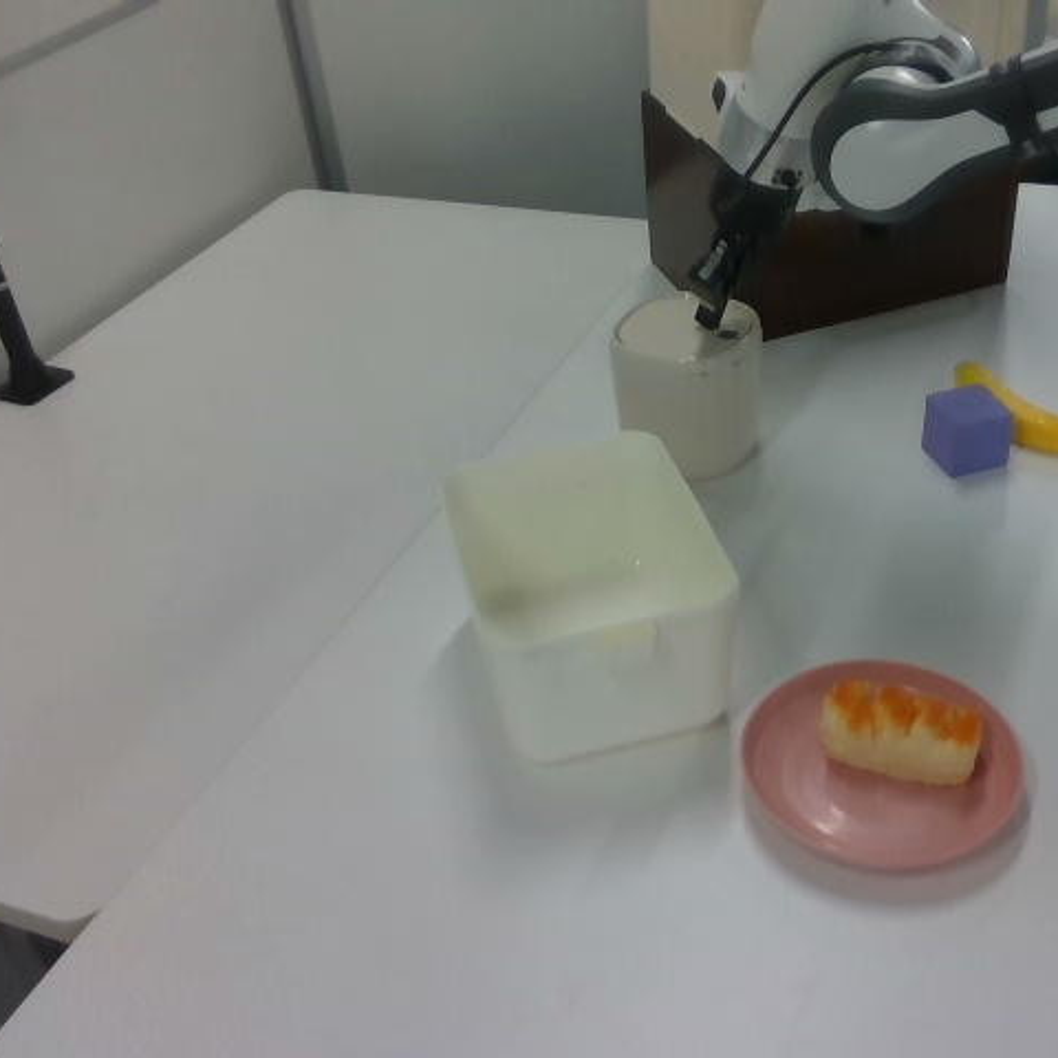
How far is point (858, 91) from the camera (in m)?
0.951
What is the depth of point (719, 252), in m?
1.145
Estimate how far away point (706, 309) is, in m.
1.224
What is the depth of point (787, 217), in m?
1.128
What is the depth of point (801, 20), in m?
0.983
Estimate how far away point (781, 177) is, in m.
1.077
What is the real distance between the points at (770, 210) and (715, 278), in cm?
7.4
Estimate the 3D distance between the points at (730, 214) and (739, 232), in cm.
1.7
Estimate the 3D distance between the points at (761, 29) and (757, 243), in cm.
20.5
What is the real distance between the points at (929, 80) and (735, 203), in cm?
20.8
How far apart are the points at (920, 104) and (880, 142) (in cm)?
3.6
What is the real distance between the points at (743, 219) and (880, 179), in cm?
19.2
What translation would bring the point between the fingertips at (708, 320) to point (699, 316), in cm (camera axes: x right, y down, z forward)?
-0.9, -0.1, -1.6
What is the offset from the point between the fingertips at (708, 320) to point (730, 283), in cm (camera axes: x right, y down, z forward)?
1.6, -2.4, -5.9
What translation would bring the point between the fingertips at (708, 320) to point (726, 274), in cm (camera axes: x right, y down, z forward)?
1.2, -3.1, -6.1
